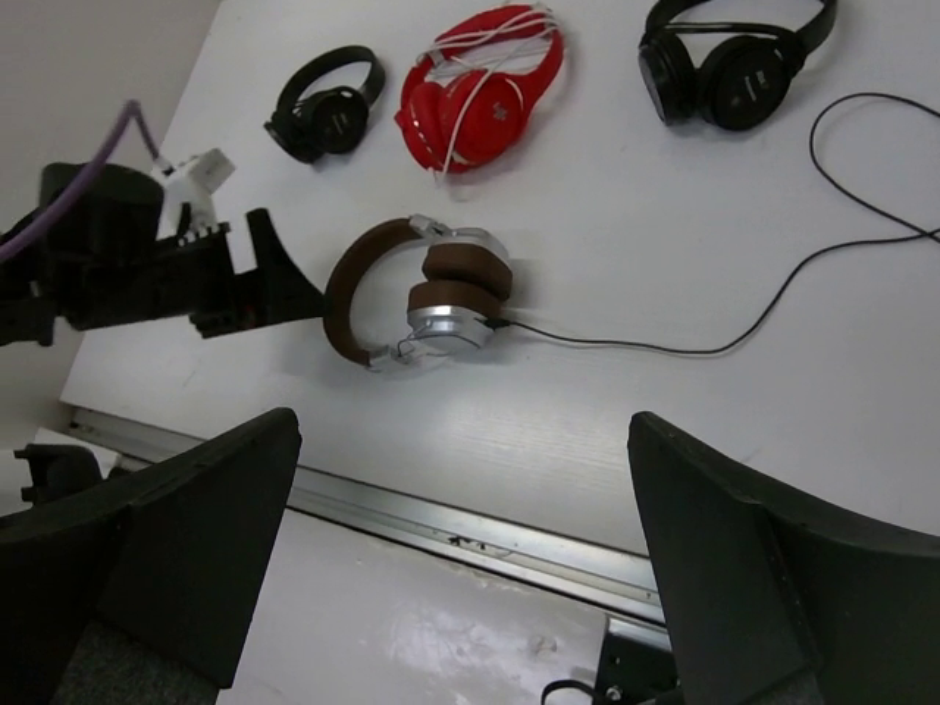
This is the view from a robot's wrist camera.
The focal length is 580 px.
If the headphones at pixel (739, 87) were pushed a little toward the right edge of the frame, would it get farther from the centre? yes
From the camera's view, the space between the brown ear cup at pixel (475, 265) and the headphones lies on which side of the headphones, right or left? left
